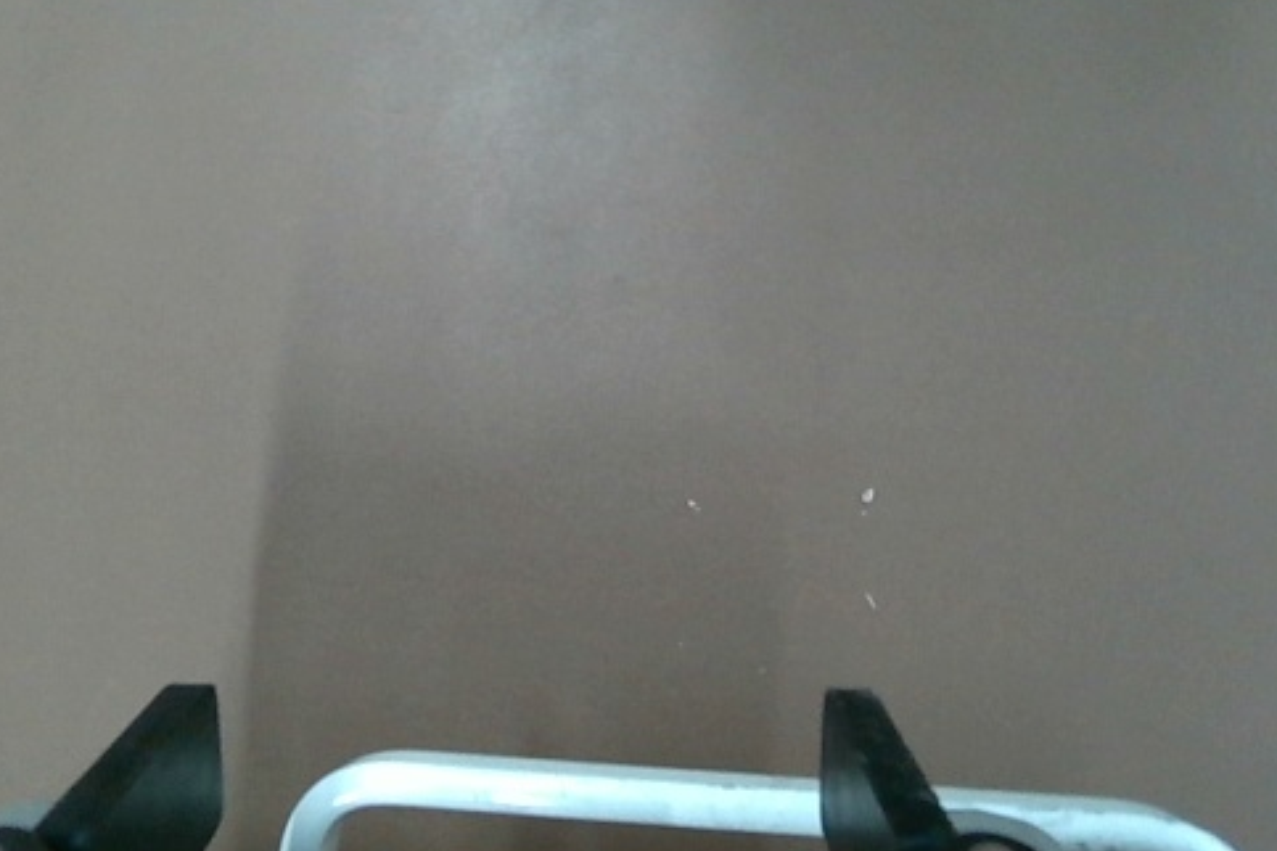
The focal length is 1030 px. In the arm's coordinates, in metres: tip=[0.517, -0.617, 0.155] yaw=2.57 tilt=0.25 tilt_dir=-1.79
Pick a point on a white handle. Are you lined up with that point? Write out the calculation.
White handle: pixel (1066, 815)
Where the gripper would land: (599, 625)
Error right in the image ~ 0.091 m
Error up in the image ~ -0.016 m
Image right, in the arm's axes = (cos(yaw), sin(yaw)) = (cos(2.57), sin(2.57)) = (-0.841, 0.541)
Image up, in the arm's axes = (-sin(yaw), cos(yaw)) = (-0.541, -0.841)
Move = error right * image right + error up * image up = 0.091 * (-0.841, 0.541) + (-0.016) * (-0.541, -0.841) = (-0.068, 0.063) m
Goal = tip + move = (0.517, -0.617) + (-0.068, 0.063) = (0.449, -0.554) m
Length of the move = sqrt((-0.068)**2 + 0.063**2) = 0.093 m
Lined up (within 0.02 m)? 0.093 >= 0.02, so no
